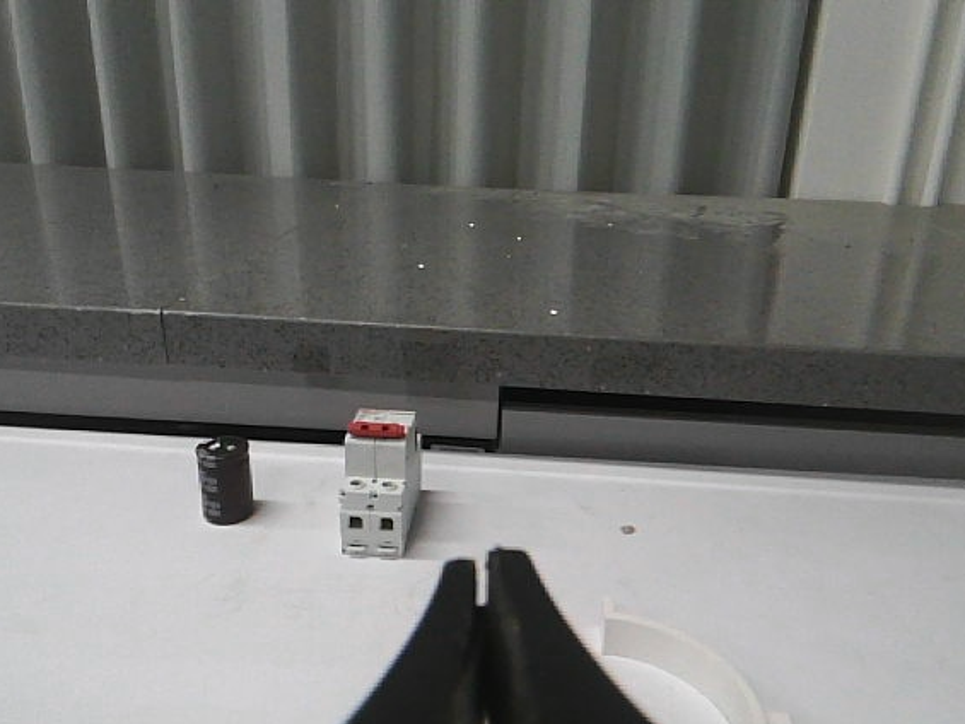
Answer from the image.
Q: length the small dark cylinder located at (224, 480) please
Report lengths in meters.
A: It measures roughly 0.053 meters.
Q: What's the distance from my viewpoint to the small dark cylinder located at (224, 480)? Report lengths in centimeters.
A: About 49.2 centimeters from the camera.
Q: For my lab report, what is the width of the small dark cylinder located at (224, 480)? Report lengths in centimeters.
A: Close to 3.0 centimeters.
